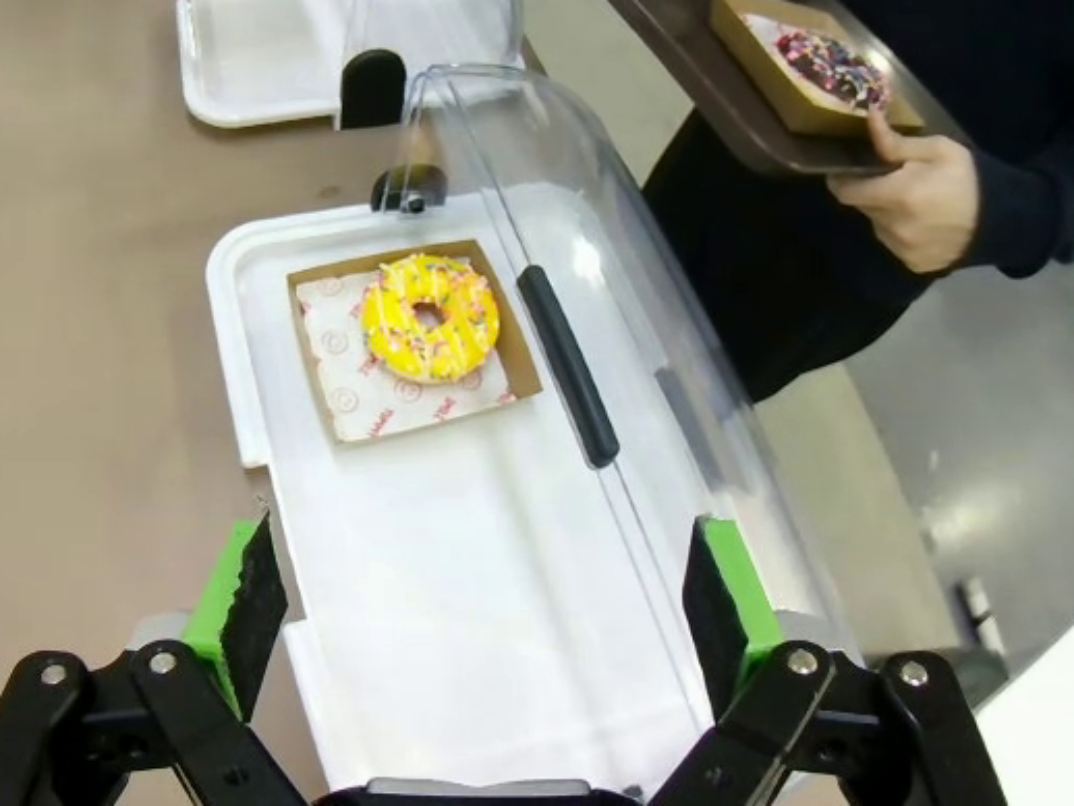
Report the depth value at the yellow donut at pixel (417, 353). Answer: 490 millimetres
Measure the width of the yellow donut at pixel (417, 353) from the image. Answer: 91 millimetres
